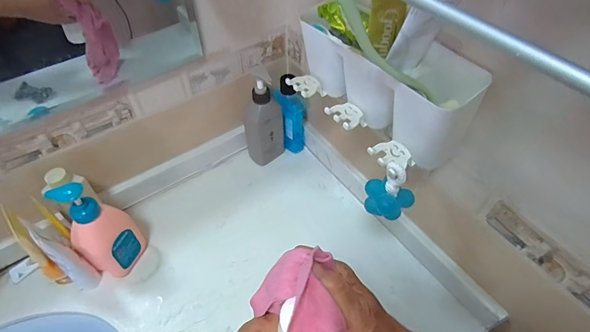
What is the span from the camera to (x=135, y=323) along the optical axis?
0.56m

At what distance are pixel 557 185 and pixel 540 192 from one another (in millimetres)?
21

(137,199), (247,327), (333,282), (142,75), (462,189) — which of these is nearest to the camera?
(333,282)

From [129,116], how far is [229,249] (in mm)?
281

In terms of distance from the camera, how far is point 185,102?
627 millimetres

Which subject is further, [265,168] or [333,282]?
[265,168]

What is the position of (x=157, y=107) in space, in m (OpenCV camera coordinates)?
(-0.229, -0.098, 0.597)

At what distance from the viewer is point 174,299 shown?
582 millimetres

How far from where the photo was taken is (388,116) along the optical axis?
0.44 meters

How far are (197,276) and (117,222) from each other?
158mm

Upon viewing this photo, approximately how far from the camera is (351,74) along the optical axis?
0.46m

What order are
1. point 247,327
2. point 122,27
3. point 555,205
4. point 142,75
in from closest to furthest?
point 247,327, point 555,205, point 142,75, point 122,27

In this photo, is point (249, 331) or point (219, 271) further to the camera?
point (219, 271)

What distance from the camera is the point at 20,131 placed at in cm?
49.9

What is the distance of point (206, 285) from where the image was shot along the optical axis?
0.59 meters

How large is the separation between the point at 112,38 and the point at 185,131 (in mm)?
434

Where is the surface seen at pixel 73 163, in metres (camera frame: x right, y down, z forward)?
(-0.353, -0.005, 0.565)

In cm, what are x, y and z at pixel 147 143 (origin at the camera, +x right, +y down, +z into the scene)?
(-25.9, -3.9, 62.8)

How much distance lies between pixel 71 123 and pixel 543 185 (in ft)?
2.03

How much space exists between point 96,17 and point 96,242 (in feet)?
1.79

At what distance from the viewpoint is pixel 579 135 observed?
336mm

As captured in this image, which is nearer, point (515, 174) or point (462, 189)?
point (515, 174)

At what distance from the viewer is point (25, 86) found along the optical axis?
86.2 cm
